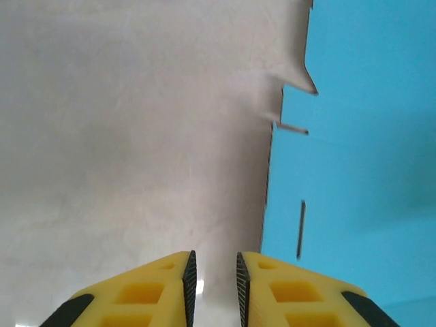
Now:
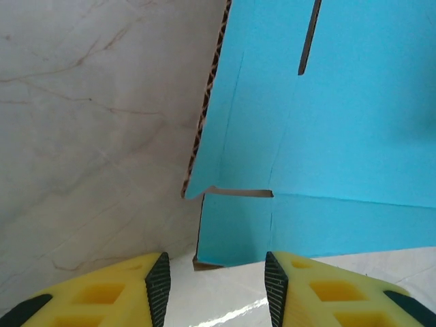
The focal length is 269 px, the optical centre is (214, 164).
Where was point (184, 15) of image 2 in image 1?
[225, 228]
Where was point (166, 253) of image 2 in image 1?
on the gripper
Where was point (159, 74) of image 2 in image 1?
[214, 258]
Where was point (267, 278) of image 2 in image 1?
on the gripper
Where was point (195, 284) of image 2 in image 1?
out of view
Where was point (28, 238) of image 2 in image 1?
out of view
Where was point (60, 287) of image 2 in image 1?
on the gripper
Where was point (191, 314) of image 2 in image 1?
out of view
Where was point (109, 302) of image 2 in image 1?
on the gripper
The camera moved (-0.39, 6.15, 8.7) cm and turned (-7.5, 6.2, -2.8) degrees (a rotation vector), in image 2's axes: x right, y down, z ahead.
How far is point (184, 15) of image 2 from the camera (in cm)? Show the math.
Match in image 1: (225, 228)
Lens distortion: small
With the camera's turn undone = (225, 228) rotated by (7.5, -6.2, 2.8) degrees = (194, 192)
Disparity in y = 192 - 15 = 177 px
Pixels from centre = 192 - 164 = 28 px
Depth = (focal length * move down - pixels from centre * move ahead) / disparity = (269 * 6.15 - 28 * 8.7) / 177 = (1654.35 - 243.6) / 177 = 1410.75 / 177 = 8.0 cm
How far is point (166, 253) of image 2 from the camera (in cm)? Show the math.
Match in image 1: it moves with the camera, so can't triangulate
Depth ≈ 8.9 cm
